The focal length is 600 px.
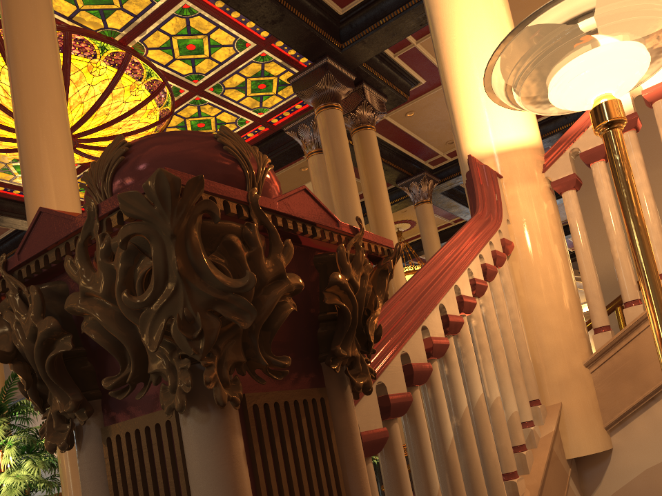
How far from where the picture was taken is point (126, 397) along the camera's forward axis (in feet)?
2.66

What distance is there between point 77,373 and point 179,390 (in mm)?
225

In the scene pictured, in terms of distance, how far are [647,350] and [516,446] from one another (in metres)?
0.67

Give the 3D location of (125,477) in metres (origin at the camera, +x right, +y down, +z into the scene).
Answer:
(-0.27, 0.31, 0.79)

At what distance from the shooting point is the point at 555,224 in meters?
2.36

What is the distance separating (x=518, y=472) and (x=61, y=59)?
729cm

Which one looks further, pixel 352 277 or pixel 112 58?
pixel 112 58

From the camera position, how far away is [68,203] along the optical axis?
449cm

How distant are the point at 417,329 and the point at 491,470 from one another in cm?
52

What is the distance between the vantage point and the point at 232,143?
0.91 metres

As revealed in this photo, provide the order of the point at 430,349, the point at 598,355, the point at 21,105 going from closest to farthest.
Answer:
the point at 430,349
the point at 598,355
the point at 21,105

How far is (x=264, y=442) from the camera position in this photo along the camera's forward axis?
0.76 meters

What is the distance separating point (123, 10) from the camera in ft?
24.1

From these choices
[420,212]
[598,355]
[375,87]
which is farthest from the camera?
[420,212]

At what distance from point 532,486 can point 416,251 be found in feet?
51.2

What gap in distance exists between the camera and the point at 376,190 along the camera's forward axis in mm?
8606

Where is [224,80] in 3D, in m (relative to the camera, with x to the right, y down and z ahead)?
(-1.45, -2.20, 8.80)

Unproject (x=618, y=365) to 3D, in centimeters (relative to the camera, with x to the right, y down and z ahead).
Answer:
(108, 43, 212)

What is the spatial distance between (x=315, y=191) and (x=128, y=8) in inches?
127

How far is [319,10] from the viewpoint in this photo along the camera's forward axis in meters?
7.77

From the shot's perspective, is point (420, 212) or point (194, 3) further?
point (420, 212)

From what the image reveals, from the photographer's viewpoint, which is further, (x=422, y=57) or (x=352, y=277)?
(x=422, y=57)

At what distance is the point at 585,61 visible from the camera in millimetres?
1544
